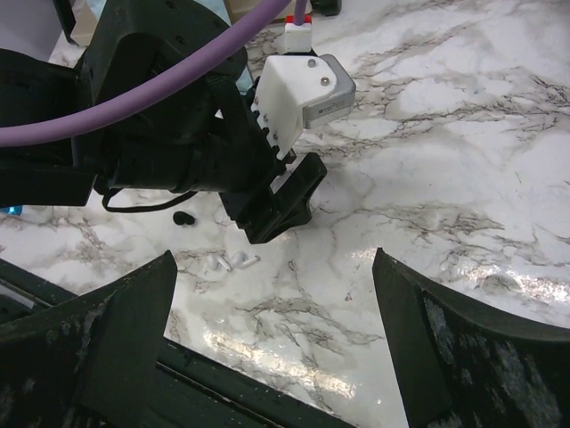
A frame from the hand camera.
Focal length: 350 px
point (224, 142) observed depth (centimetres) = 25.2
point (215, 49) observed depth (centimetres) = 12.7
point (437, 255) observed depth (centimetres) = 32.5
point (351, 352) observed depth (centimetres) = 33.1
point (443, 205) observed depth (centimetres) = 33.5
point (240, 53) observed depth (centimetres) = 19.0
